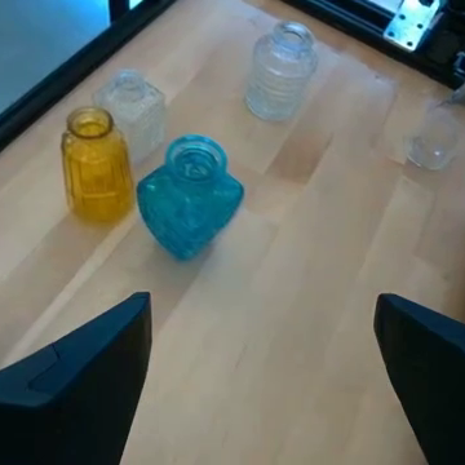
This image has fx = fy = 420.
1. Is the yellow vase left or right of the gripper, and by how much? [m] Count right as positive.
-0.117
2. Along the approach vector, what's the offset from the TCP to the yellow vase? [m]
0.250
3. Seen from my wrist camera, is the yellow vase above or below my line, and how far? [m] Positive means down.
-0.003
